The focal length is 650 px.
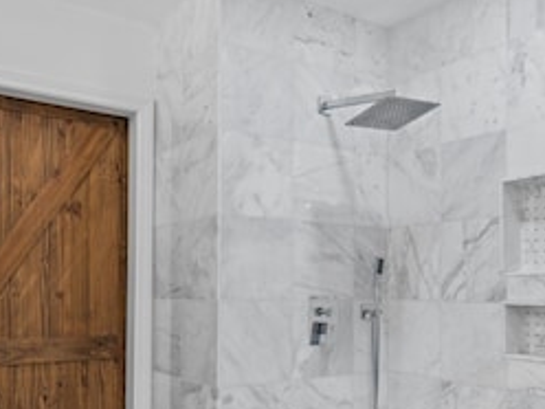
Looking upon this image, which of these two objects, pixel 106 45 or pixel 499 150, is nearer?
pixel 499 150

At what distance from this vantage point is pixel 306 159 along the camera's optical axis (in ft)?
8.39

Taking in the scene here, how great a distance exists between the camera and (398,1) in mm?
2633

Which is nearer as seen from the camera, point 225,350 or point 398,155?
point 225,350

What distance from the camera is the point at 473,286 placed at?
7.59 ft

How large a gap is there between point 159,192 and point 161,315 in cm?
52

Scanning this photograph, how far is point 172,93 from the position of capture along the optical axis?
2751 millimetres

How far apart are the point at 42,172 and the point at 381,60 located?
1464mm

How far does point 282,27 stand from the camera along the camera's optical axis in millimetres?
2588

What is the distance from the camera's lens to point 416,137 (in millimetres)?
2657

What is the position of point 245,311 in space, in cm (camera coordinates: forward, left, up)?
(233, 9, -39)

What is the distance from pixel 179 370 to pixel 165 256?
1.55ft

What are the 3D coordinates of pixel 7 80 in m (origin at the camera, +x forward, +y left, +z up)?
(2.57, 0.96, 0.44)

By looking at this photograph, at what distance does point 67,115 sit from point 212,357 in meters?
1.18

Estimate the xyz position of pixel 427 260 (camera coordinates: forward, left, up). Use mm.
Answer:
(2529, -623, -228)

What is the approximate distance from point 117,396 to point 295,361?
834mm

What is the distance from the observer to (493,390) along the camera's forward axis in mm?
2179

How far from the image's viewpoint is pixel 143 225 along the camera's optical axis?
278 cm

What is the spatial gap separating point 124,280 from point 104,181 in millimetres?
420

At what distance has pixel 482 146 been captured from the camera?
2.36 m
